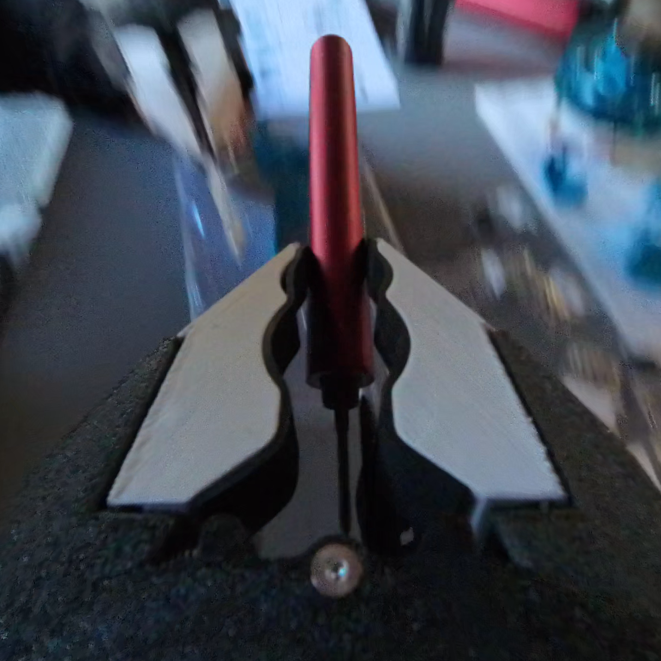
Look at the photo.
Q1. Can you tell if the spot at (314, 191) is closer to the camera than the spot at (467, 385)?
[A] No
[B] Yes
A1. A

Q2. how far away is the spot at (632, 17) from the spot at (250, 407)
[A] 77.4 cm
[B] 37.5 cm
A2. A

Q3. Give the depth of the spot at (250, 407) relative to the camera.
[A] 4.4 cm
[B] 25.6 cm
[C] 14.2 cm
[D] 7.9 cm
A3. D

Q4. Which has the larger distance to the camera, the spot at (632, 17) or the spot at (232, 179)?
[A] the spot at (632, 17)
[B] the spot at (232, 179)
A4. A

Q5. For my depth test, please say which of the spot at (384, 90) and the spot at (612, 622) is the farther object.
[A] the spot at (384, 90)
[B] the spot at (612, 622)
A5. A

